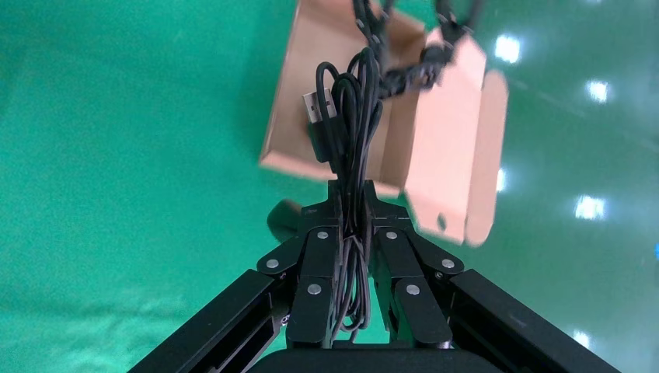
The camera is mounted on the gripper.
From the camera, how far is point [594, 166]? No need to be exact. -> About 27in.
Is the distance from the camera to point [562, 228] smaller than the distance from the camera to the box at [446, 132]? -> no
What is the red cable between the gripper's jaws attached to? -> The cable there is black, not red.
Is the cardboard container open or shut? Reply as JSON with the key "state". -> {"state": "open"}
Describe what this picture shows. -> A black gripper holds a bundled black cable with a USB plug above a green surface, with an open cardboard box beyond it.
